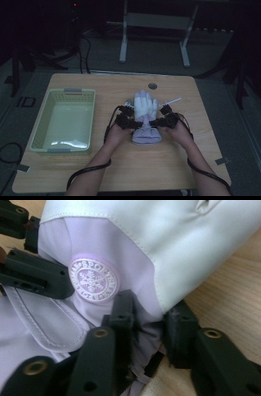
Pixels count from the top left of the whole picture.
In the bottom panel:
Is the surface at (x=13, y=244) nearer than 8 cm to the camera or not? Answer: no
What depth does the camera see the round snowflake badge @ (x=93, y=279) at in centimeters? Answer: roughly 9.1 cm
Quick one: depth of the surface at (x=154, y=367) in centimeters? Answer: roughly 10.3 cm
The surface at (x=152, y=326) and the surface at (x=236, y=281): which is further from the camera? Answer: the surface at (x=236, y=281)
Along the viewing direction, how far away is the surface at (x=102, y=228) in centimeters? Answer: roughly 8.1 cm
